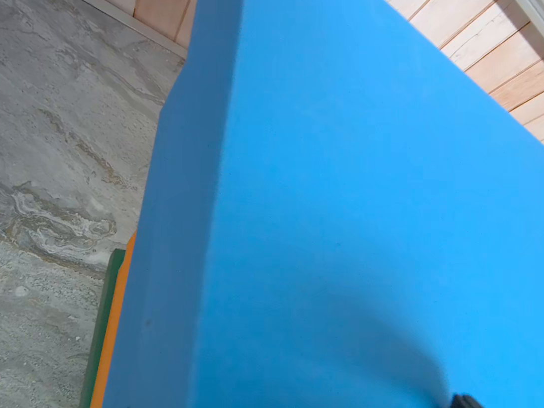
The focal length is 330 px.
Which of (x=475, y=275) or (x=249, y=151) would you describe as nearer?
(x=249, y=151)

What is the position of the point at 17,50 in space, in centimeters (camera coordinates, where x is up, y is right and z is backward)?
(17.2, -30.3, -44.7)

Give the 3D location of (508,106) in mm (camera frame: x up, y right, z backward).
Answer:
(166, 431, -576)

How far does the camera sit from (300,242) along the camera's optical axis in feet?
0.252

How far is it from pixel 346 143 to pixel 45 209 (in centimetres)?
41.0

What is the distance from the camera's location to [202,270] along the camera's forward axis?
6.6cm

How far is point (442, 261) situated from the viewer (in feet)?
0.329

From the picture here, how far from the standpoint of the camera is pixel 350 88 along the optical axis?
96 mm

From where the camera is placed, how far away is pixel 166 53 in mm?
547

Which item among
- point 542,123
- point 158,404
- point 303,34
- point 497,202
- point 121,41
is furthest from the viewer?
point 542,123

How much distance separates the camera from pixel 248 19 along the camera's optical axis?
8.4 centimetres

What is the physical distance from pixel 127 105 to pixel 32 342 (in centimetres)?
29.0

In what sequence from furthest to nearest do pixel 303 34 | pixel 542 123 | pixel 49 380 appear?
pixel 542 123, pixel 49 380, pixel 303 34

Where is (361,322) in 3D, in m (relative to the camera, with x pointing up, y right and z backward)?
(-0.028, 0.022, -0.080)

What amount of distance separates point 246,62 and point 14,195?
410mm

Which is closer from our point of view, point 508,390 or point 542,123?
point 508,390

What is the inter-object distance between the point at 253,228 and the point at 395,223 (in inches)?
1.75

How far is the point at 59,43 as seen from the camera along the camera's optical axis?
18.66 inches

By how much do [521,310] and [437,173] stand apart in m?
0.064

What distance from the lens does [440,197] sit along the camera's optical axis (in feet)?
0.349

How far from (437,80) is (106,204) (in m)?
0.406

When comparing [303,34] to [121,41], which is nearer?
[303,34]

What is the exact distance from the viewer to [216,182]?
7.1 cm
